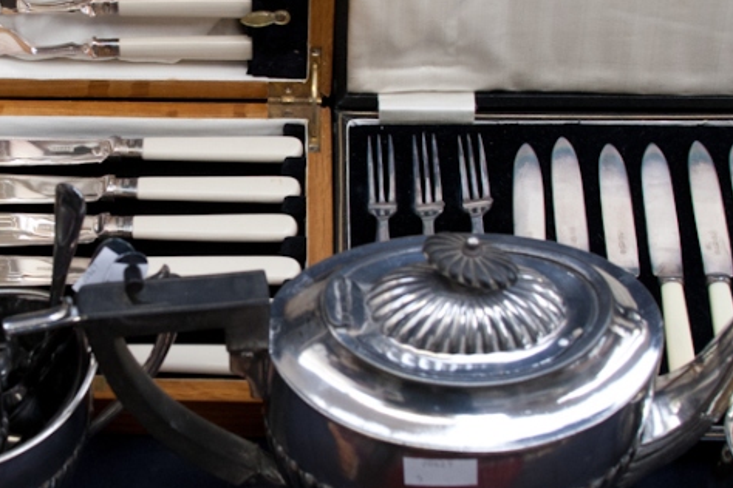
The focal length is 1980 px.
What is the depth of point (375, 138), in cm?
98.0
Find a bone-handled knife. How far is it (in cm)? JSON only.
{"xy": [92, 150], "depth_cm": 97.2}
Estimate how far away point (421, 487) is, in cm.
73.3
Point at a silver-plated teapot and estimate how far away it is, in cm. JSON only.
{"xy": [435, 389], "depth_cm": 72.3}
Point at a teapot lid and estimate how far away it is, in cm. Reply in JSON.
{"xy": [466, 338], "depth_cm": 72.9}
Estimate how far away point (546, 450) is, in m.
0.721
